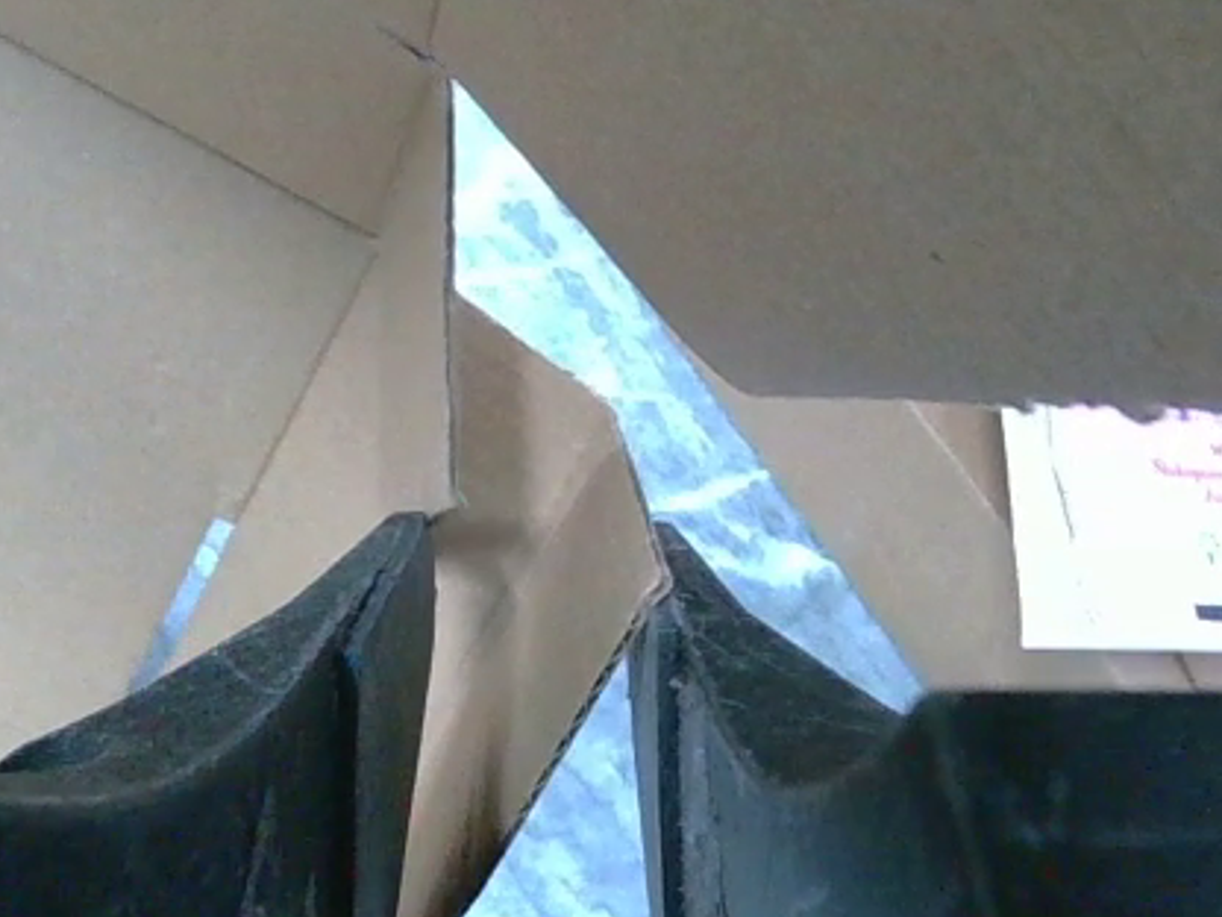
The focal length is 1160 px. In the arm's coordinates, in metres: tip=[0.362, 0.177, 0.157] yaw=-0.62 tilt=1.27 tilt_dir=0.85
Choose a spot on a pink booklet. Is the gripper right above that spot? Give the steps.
Pink booklet: at (1188, 533)
Going straight down, the gripper lands at: (514, 559)
Gap right in the image ≈ 0.165 m
Gap up in the image ≈ 0.028 m
Image right, in the arm's axes = (cos(yaw), sin(yaw)) = (cos(-0.62), sin(-0.62)) = (0.814, -0.581)
Image up, in the arm's axes = (-sin(yaw), cos(yaw)) = (0.581, 0.814)
Move = gap right · image right + gap up · image up = 0.165 · (0.814, -0.581) + 0.028 · (0.581, 0.814) = (0.151, -0.073) m
Goal = tip + move = (0.362, 0.177) + (0.151, -0.073) = (0.513, 0.104) m
Distance to move = √(0.151² + (-0.073)²) = 0.168 m
Lined up (within 0.02 m)? 0.168 ≥ 0.02, so no
